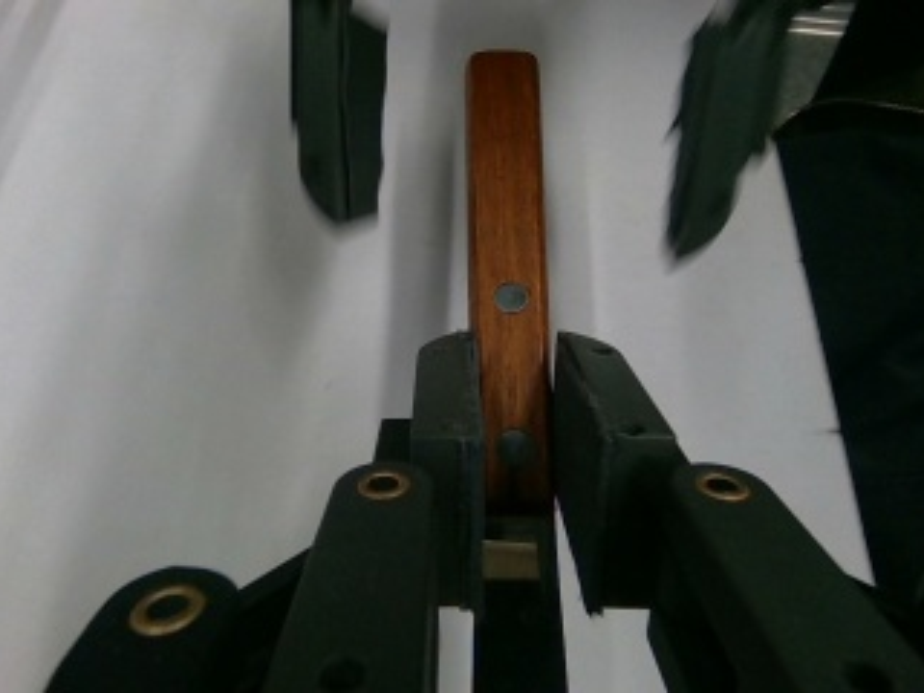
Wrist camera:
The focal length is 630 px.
The wooden handle at (x=506, y=267) — how wide is it in reality? Tell me briefly. -> 0.5 inches
How much distance separates the camera from the wooden handle at (x=506, y=267)? Tell me briefly. -> The camera is 4.0 inches from the wooden handle at (x=506, y=267).
